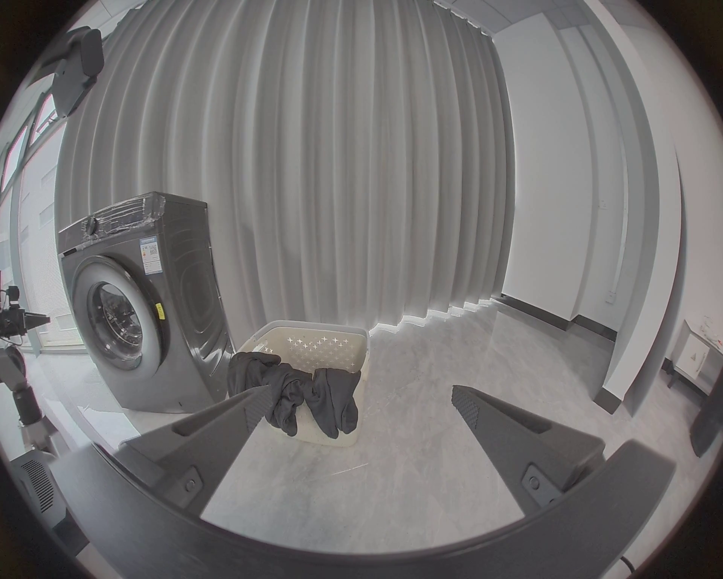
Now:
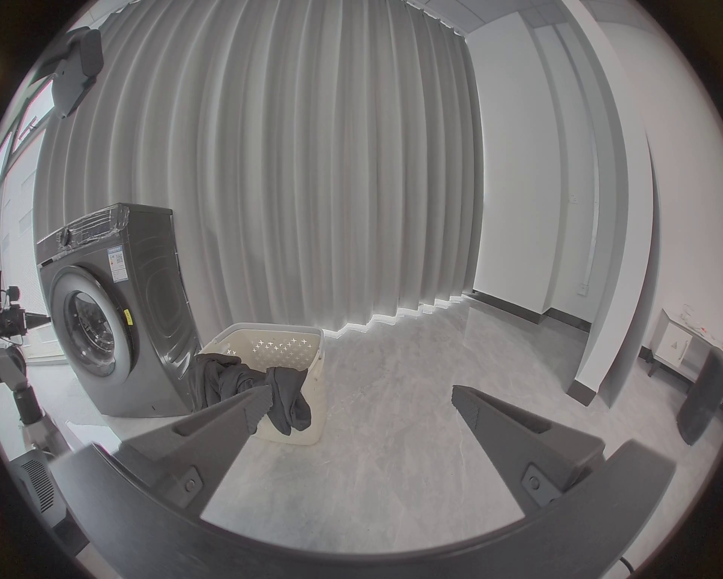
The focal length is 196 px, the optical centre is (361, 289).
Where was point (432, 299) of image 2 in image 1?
[462, 301]
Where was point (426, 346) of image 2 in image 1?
[458, 349]
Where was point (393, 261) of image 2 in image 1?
[426, 262]
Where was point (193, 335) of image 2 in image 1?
[224, 331]
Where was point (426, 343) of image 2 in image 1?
[458, 347]
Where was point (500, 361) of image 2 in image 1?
[531, 367]
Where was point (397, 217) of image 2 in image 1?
[432, 217]
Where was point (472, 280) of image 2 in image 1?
[501, 284]
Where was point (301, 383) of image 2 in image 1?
[354, 386]
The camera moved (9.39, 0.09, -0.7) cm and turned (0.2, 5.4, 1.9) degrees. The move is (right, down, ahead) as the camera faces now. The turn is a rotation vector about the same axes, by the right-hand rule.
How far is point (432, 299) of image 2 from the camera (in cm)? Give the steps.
Same point in image 1: (462, 301)
Lens distortion: too large to triangulate
Estimated depth: about 159.3 cm
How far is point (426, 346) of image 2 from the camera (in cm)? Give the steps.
Same point in image 1: (458, 349)
Lens distortion: too large to triangulate
Estimated depth: about 112.8 cm
